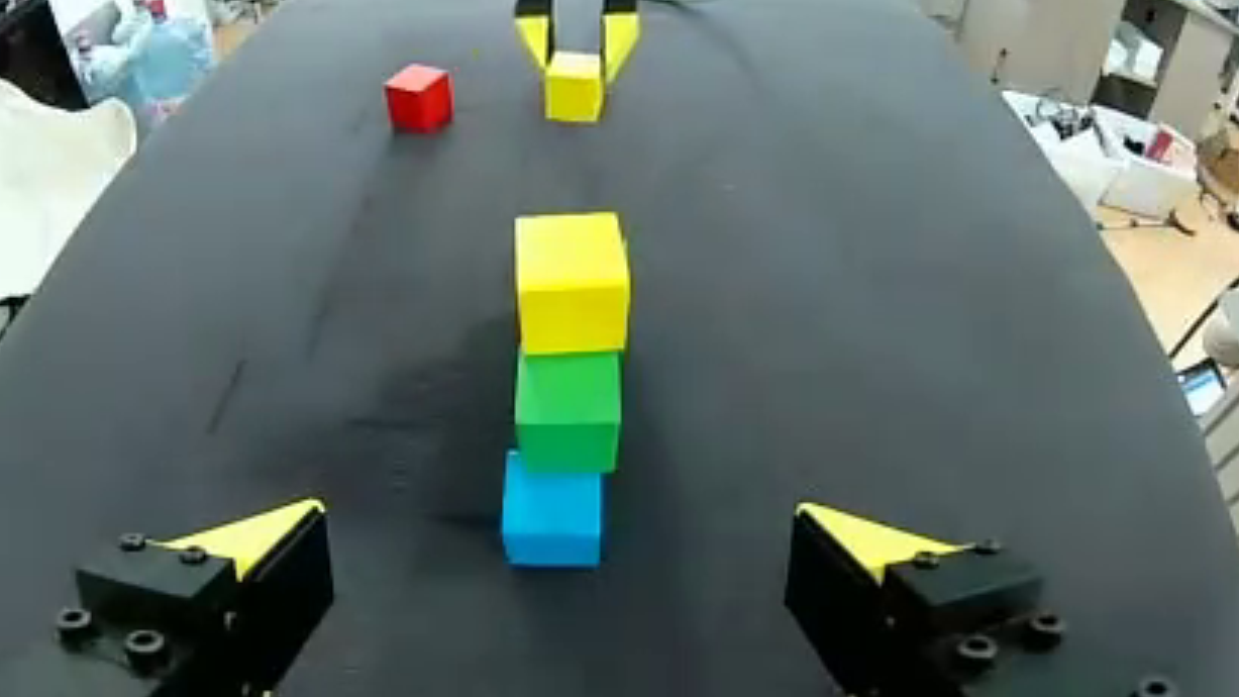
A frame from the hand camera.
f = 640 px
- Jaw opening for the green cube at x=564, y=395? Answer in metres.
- Maybe 0.030 m.
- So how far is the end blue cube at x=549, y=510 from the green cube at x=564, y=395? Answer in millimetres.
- Looks like 38 mm.
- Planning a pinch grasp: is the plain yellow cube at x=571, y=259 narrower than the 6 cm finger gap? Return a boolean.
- True
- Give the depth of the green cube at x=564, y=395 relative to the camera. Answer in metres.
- I'd estimate 0.186 m.
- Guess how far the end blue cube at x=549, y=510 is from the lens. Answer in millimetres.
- That's 188 mm.
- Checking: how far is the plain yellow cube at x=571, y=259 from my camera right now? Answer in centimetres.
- The plain yellow cube at x=571, y=259 sits about 18.3 cm away.
